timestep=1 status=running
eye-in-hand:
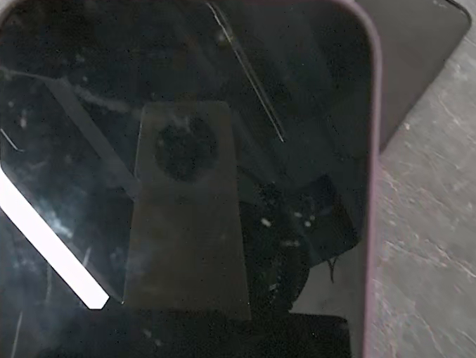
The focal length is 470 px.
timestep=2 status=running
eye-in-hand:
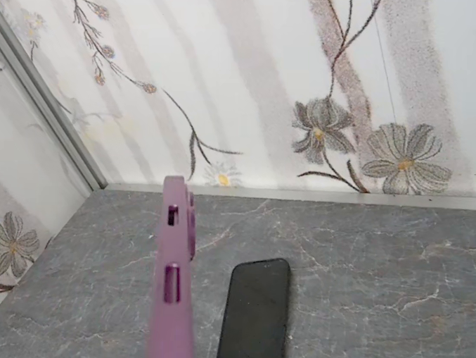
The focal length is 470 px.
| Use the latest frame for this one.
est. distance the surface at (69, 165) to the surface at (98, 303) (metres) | 0.35 |
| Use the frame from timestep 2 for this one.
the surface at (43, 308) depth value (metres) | 0.71 |
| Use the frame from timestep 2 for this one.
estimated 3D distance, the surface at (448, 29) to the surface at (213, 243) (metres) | 0.37 |
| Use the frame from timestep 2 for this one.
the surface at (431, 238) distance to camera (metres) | 0.56 |
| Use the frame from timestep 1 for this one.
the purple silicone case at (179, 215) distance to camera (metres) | 0.09 |
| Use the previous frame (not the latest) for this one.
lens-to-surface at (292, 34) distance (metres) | 0.09 |
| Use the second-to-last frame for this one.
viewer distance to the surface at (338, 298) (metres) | 0.09 |
